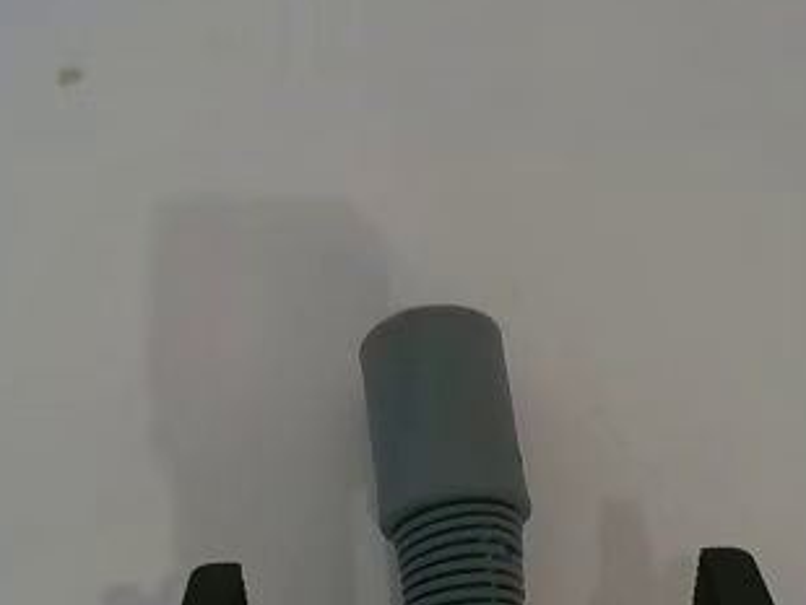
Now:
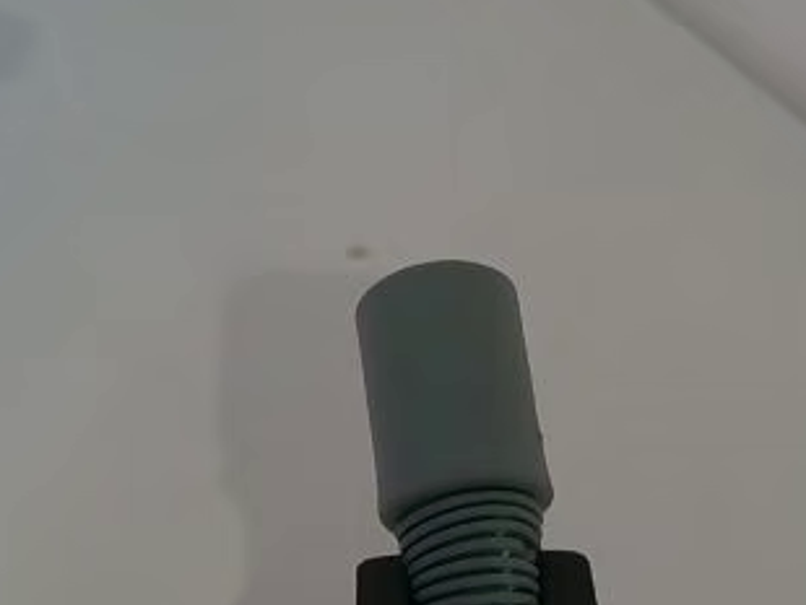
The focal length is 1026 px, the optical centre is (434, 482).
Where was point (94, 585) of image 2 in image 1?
out of view
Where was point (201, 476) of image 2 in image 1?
[17, 361]
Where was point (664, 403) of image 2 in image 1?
[490, 133]
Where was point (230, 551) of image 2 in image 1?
[73, 427]
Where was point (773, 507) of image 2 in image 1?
[636, 203]
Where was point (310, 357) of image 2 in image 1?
[95, 202]
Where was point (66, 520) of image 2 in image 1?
out of view
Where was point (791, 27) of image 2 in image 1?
out of view
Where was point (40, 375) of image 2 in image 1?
out of view
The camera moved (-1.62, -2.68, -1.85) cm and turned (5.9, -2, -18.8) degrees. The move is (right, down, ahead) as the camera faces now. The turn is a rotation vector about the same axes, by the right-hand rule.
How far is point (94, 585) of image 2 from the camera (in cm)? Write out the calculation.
In image 1: out of view, so can't triangulate
Estimated depth ≈ 21.7 cm
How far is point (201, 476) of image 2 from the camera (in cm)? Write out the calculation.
In image 1: (17, 361)
Lens distortion: small
Without the rotation = (17, 361) rotated by (-5.9, 2, 18.8) degrees = (105, 348)
Shift in y = 348 − 476 = -128 px
Pixels from centre = 348 − 482 = -134 px
Depth = (focal length × move down − pixels from centre × move ahead) ÷ shift = (1026 × (-2.68) − (-134) × (-1.85)) ÷ (-128) = (-2749.68 − 247.9) ÷ (-128) = -2997.58 ÷ (-128) = 23.4 cm
